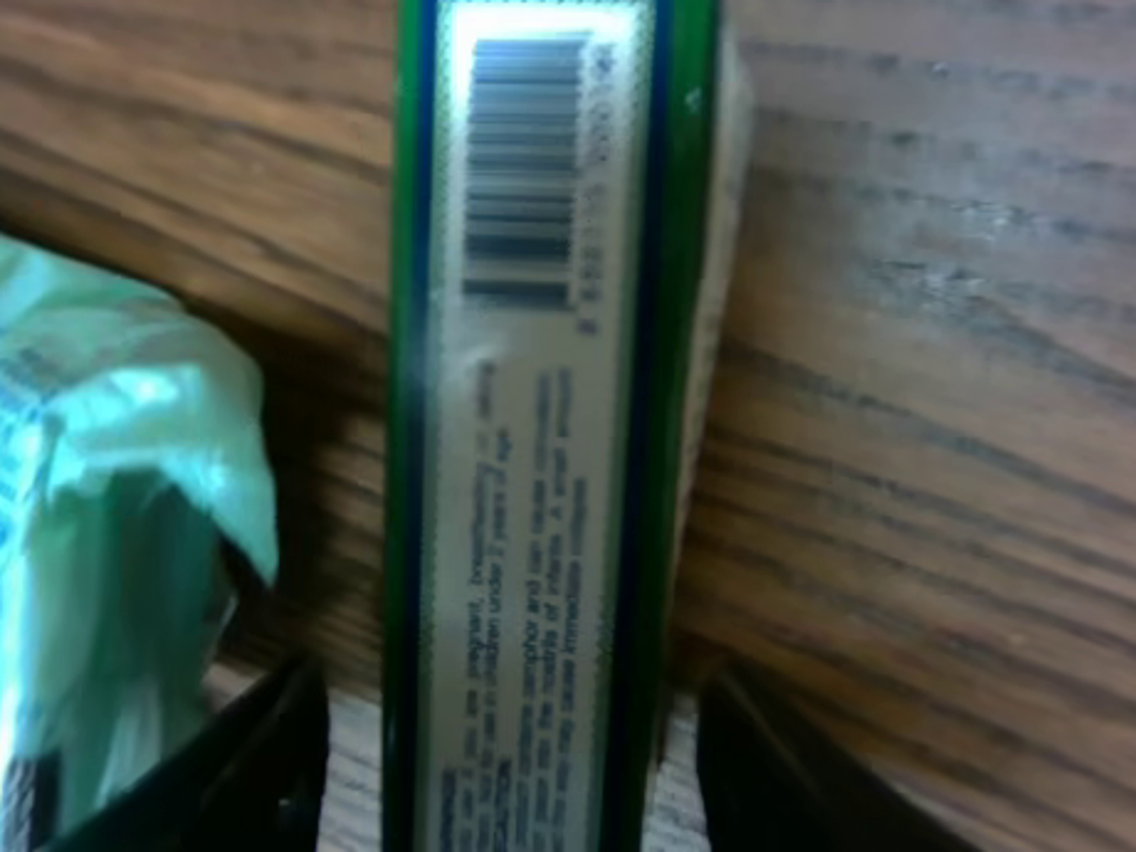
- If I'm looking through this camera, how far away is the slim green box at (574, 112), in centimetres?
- 6.5 cm
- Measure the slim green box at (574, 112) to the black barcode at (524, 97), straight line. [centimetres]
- 0.4 cm
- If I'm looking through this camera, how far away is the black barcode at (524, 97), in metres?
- 0.066 m
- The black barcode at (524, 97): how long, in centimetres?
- 2.2 cm
